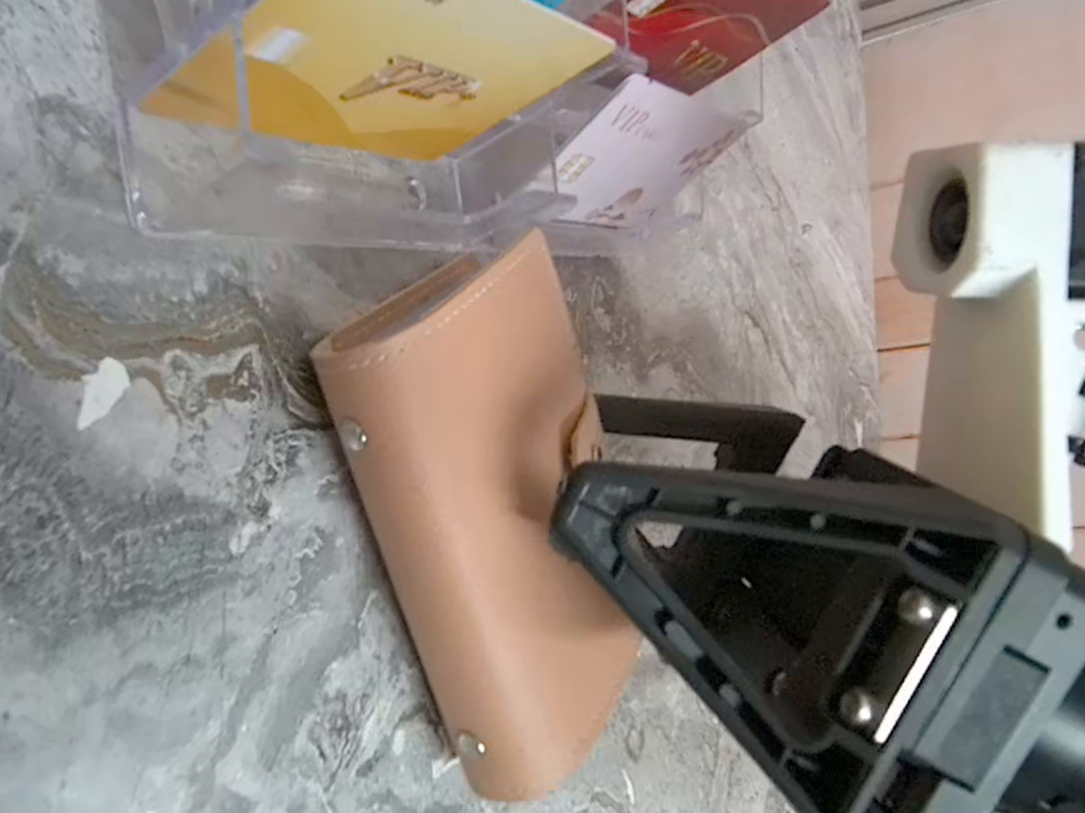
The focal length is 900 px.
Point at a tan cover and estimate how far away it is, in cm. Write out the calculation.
Position in the image: (457, 370)
Edges: (422, 281), (587, 753)
Apparent size = √((587 - 422)² + (753 - 281)²) = 500 px
Actual size ≈ 10.9 cm
Distance = focal length · actual size / apparent size = 900 · 10.9 / 500 = 19.6 cm
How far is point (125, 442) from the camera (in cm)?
15.4
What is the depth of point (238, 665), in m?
0.170
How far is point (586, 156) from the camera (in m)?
0.231
